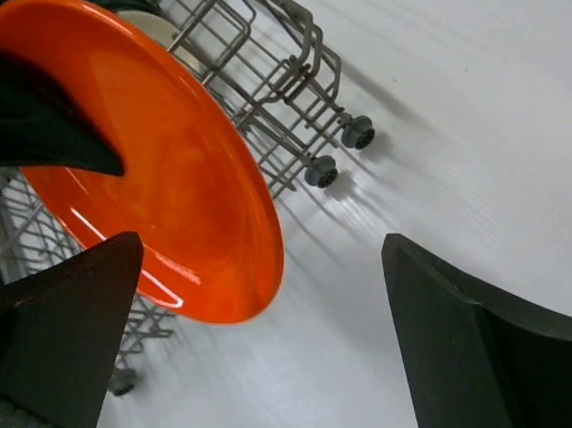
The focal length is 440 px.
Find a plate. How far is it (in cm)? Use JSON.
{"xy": [156, 155], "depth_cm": 17.7}
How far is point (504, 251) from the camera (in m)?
0.366
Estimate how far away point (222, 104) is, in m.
0.564
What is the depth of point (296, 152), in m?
0.451
